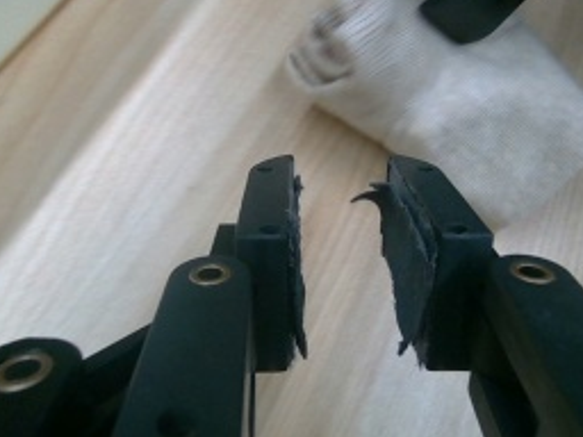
- camera-nearest of the spot at 181,315 and the spot at 504,51: the spot at 181,315
- distance from the spot at 181,315 to the cloth located at 461,103: 11.3cm
- the cloth located at 461,103 range from camera: 14.6cm
- 3D dist the spot at 513,153 to the spot at 231,99: 9.7cm
- true distance the spot at 340,253 to the spot at 342,133: 4.5cm
- nearest to cam (the spot at 231,99|the spot at 540,151): the spot at 540,151
- the spot at 342,133 camera distance: 17.4cm
- camera-to-spot at 513,153 distance: 15.0cm
